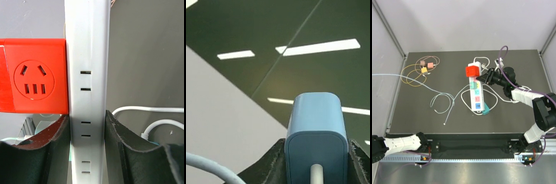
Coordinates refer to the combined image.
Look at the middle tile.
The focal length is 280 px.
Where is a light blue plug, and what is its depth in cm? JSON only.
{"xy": [316, 148], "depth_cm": 12.1}
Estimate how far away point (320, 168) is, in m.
0.12
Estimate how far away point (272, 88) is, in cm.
90.9
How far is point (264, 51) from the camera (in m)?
0.89
